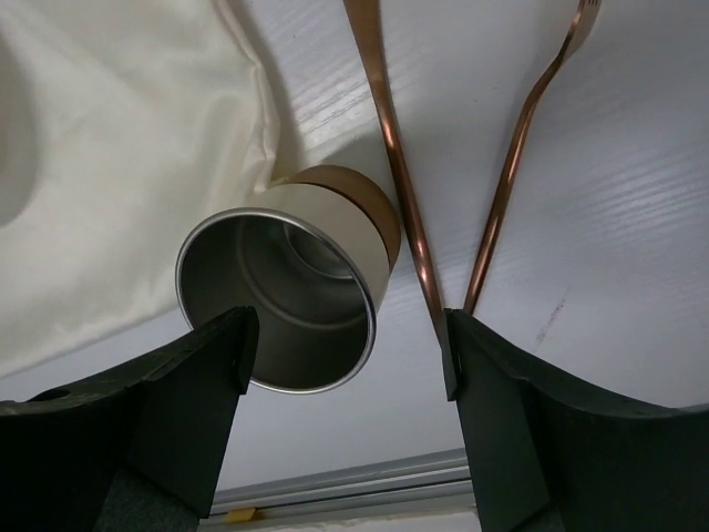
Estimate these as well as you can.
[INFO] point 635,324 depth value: 21 centimetres.
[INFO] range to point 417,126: 19 centimetres.
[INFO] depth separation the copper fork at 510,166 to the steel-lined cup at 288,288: 3 centimetres.
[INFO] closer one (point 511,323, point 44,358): Point 511,323.
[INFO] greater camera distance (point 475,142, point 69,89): Point 69,89.
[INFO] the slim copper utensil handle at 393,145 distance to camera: 20 centimetres.
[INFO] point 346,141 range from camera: 20 centimetres.
